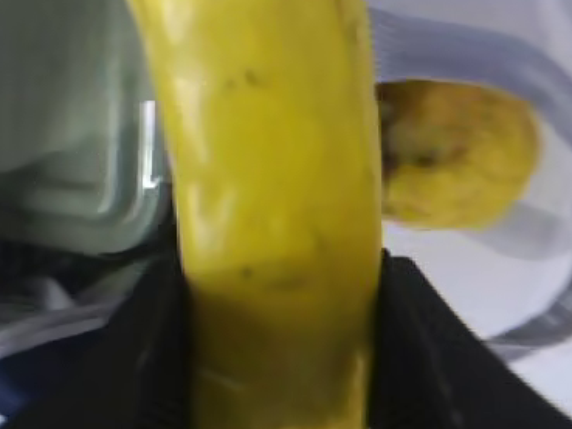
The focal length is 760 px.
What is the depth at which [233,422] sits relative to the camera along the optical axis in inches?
4.14

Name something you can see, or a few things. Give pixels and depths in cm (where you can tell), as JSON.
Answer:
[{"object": "lunch box", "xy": [51, 99]}, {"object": "banana", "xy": [253, 113], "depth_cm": 9.1}, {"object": "pear", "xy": [461, 152], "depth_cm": 23.1}]

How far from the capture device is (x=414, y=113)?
22.6 centimetres

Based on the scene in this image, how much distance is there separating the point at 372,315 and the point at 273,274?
0.056 feet

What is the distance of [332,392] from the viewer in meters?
0.10

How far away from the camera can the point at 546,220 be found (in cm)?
29.0

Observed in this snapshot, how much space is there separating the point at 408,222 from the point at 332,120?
0.17 metres

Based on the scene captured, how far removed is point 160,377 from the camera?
0.09 metres

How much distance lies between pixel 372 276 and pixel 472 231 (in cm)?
20.7

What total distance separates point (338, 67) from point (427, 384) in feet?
0.12

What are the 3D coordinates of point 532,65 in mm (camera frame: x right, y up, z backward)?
(94, 57, -287)

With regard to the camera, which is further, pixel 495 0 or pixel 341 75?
pixel 495 0

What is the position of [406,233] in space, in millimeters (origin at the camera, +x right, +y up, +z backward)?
(49, -7, -309)

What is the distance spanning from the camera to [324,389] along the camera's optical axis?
4.09 inches

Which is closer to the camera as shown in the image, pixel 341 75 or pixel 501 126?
pixel 341 75

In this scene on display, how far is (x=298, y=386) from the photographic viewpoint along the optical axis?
0.10m

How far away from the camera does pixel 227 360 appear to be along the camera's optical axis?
0.336 feet
